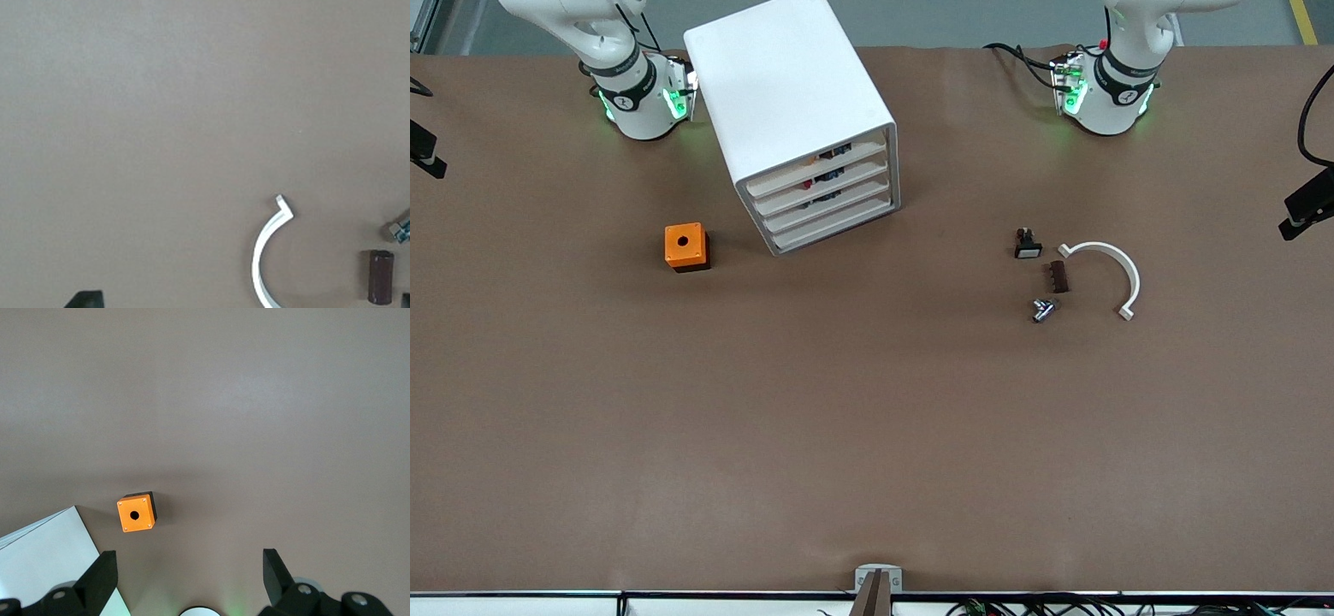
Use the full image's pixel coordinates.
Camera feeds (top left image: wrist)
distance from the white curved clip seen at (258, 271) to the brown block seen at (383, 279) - 6.0 in
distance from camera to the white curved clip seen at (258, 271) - 24.9 in
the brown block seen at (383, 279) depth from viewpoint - 23.3 in
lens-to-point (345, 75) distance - 23.2 in
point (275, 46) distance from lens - 23.5 in
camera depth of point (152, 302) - 25.8 in
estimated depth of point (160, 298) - 25.8 in
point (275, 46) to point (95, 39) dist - 8.5 in
